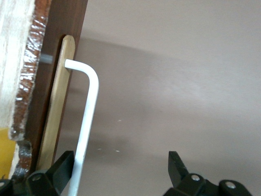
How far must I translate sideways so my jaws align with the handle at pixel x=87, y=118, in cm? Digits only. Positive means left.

+2.5

